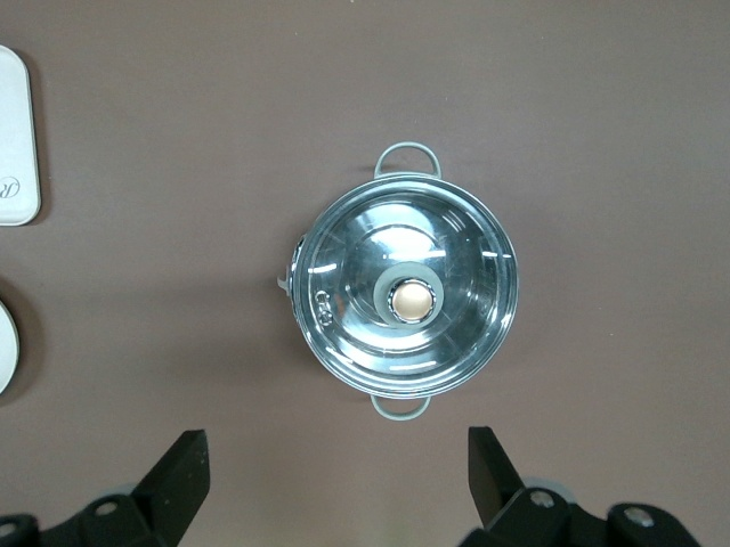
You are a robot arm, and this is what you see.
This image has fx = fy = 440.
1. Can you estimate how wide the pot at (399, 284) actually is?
roughly 240 mm
